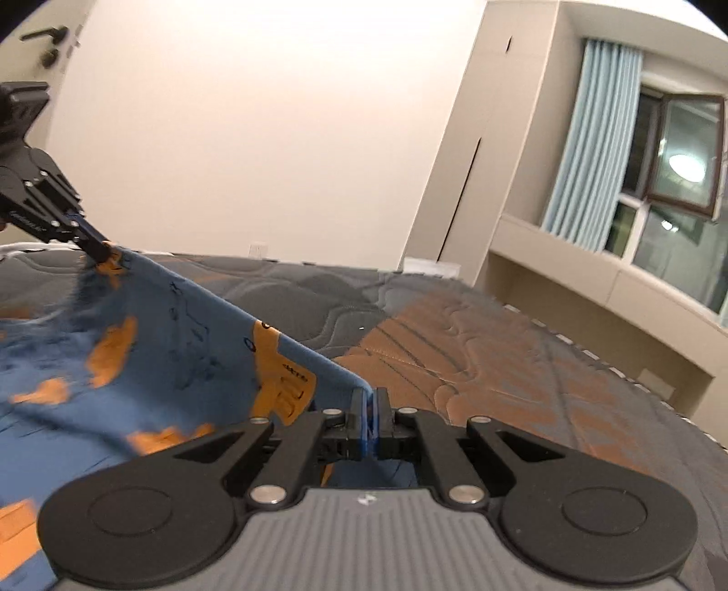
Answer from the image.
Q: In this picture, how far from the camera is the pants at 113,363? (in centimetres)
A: 20.5 cm.
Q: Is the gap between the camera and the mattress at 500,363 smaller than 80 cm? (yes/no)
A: Yes.
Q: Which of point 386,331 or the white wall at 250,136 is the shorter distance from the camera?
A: Point 386,331.
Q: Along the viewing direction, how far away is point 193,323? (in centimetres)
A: 19.1 cm.
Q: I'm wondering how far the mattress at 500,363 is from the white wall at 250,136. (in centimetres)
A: 135.6 cm.
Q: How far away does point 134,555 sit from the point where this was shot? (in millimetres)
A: 33 mm.
